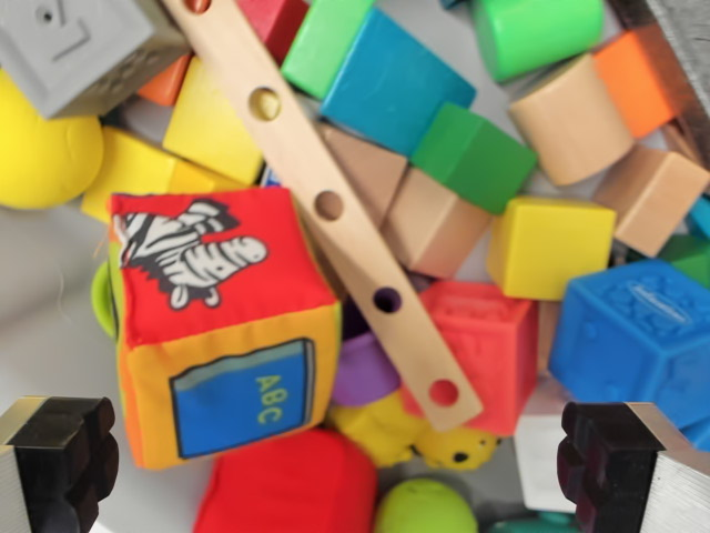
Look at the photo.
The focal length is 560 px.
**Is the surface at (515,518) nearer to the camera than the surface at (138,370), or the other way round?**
The surface at (138,370)

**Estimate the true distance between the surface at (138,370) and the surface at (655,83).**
Approx. 0.251 meters

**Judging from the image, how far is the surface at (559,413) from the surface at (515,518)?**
Approx. 0.114 meters

